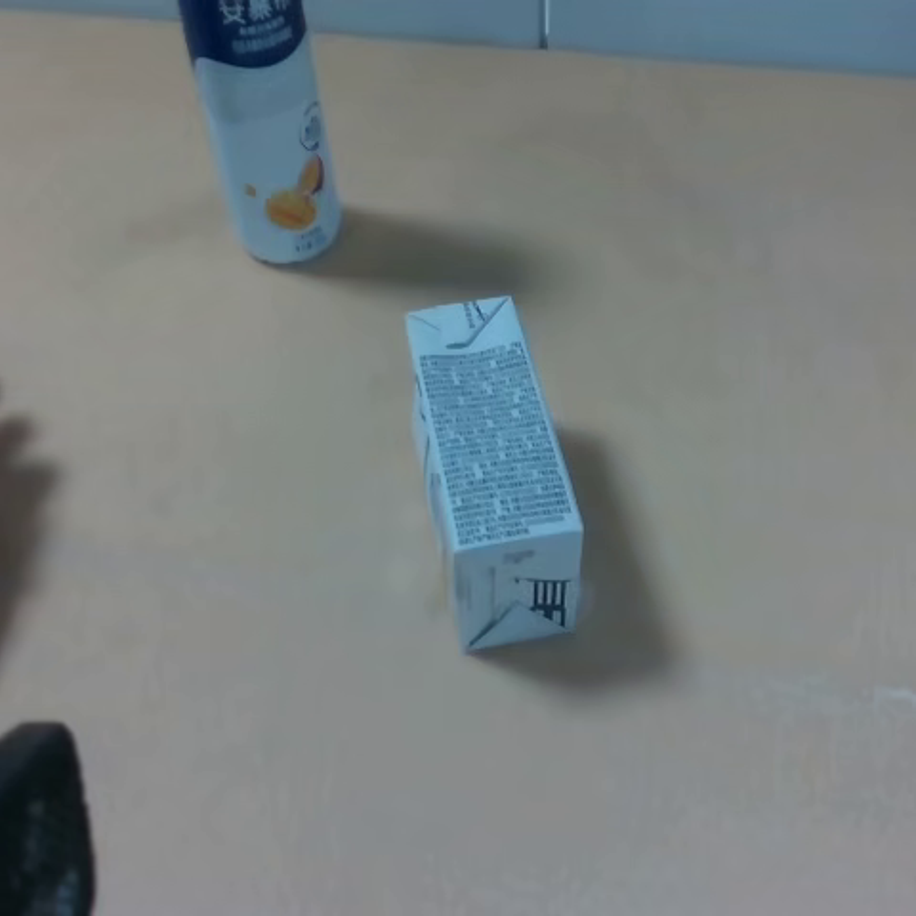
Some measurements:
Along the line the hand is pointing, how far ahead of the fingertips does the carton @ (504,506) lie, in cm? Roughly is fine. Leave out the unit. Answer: 23
